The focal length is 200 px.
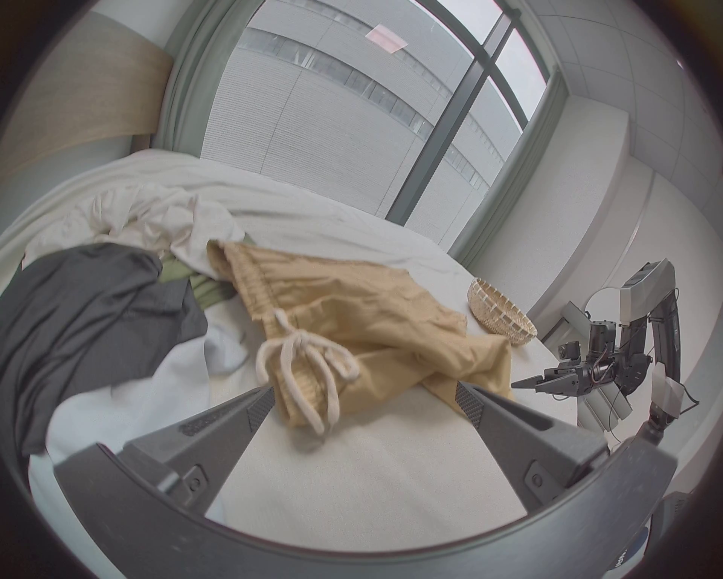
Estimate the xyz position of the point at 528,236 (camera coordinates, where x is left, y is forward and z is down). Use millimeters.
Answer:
(-1615, 1486, -512)

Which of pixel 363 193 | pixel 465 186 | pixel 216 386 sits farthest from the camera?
pixel 465 186

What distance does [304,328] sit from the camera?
6.44 inches

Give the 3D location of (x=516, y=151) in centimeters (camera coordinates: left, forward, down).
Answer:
(-142.4, 124.5, -126.6)

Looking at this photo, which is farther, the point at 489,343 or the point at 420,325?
the point at 489,343

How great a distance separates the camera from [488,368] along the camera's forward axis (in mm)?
235

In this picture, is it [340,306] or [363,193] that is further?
[363,193]

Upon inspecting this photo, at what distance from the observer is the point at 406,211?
1.361 metres

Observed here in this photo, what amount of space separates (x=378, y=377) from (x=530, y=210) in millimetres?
2269

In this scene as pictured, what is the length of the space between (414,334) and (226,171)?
0.892 meters

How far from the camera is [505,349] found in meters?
0.251

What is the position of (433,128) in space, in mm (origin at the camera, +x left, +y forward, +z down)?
(-539, 1135, -1188)

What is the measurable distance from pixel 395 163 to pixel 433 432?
1.487 m

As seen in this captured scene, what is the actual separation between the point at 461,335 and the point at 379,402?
152mm

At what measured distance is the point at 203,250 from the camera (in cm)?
20.0

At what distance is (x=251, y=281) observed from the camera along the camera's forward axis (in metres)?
0.179

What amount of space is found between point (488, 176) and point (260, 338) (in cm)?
211.2

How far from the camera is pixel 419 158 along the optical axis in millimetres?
1245

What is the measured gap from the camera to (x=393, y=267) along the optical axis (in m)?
0.541

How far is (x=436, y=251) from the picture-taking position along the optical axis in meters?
1.201

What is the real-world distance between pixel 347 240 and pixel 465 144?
4.861ft

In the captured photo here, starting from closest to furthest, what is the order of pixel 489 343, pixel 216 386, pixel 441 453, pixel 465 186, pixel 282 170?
pixel 216 386 < pixel 441 453 < pixel 489 343 < pixel 282 170 < pixel 465 186

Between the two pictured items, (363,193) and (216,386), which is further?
(363,193)
